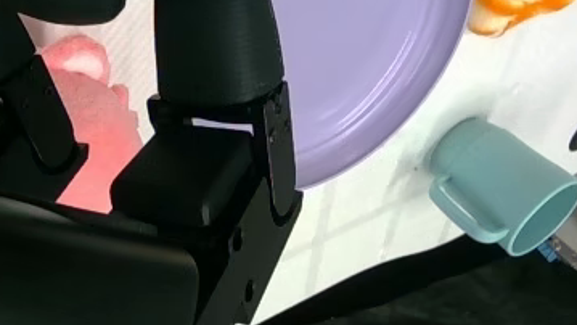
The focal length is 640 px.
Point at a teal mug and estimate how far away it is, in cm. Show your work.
Pixel: (495, 187)
Edge pixels: (434, 146), (555, 229)
Apparent size = sqrt((555 - 434)^2 + (229 - 146)^2) = 147 px
Real size ≈ 11.3 cm
Distance from the camera = focal length * real size / apparent size = 640 * 11.3 / 147 = 49.2 cm
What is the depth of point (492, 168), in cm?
49.5
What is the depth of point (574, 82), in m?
0.597
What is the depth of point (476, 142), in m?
0.516
